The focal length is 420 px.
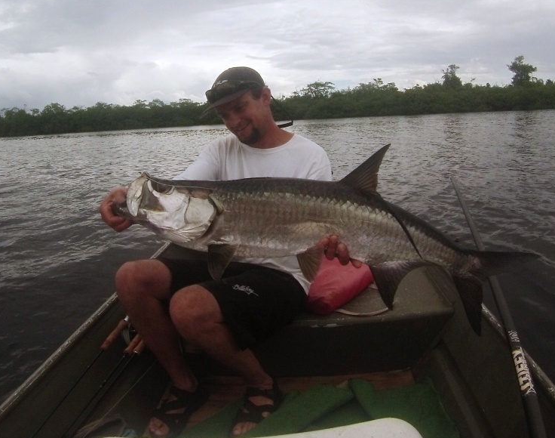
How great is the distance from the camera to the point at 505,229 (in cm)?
993

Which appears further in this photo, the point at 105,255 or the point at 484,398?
the point at 105,255

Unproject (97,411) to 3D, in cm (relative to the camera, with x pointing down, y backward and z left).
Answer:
(142, -309, 133)

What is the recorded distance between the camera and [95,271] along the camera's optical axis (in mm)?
8846

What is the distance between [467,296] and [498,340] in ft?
2.19

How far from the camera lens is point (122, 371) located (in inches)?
128

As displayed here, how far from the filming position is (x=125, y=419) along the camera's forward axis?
3071mm

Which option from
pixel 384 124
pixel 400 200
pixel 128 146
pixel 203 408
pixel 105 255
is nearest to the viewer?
pixel 203 408

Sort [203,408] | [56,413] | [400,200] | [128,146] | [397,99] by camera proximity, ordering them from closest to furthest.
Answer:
1. [56,413]
2. [203,408]
3. [400,200]
4. [128,146]
5. [397,99]

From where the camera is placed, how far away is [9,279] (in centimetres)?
848

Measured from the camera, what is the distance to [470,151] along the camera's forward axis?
21863 millimetres

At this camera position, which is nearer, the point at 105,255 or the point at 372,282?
the point at 372,282

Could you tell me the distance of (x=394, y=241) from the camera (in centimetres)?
289

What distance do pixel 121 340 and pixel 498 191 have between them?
43.0 feet

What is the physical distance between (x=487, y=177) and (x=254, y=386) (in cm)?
1501

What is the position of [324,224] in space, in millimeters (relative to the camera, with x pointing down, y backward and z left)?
(39, -2919, -329)

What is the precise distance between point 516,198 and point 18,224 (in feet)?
48.2

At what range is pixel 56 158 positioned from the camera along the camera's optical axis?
29.4m

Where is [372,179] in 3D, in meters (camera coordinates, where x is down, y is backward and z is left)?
(-0.28, -2.92, -0.67)

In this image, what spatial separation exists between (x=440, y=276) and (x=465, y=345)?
884mm

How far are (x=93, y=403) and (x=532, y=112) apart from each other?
6281 cm

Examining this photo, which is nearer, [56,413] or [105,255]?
[56,413]

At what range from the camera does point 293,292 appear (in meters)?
3.11
